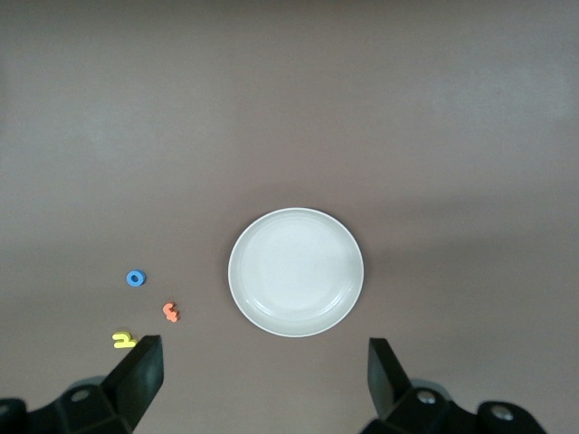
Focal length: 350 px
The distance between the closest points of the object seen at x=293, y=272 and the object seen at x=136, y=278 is 13.0 cm.
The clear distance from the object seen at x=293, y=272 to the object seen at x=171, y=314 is 9.6 cm.
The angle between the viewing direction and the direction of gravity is 10°.
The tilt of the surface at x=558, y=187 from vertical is 90°.
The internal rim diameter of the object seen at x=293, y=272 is 18.8 cm.
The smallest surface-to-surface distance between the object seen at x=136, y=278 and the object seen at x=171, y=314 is 4.7 cm.
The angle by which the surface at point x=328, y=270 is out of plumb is 88°.
